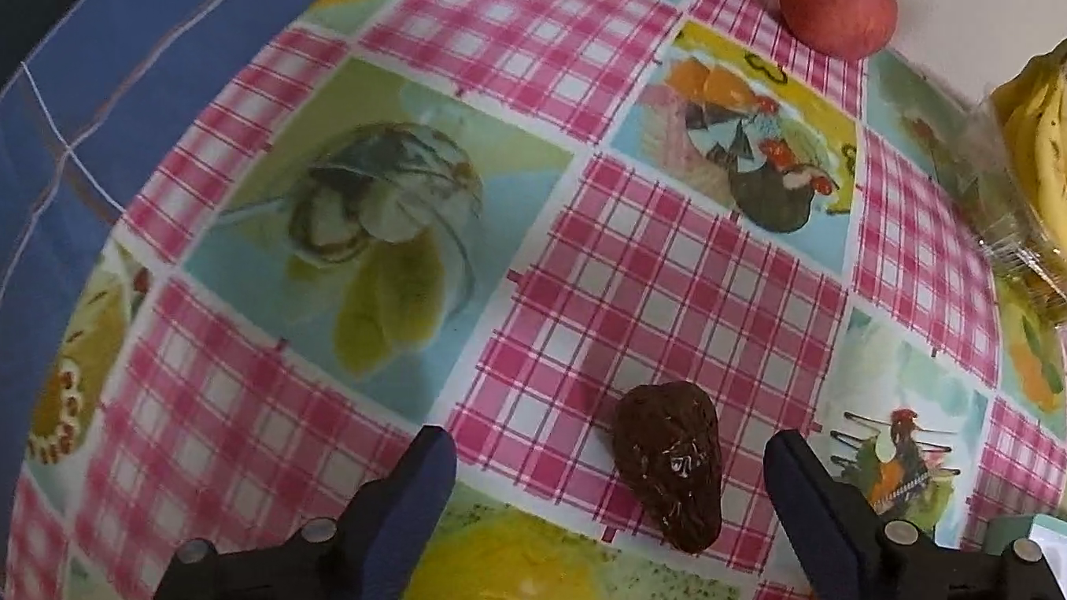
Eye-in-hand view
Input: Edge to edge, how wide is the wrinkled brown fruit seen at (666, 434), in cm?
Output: 3.0
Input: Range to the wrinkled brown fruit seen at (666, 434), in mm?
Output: 130
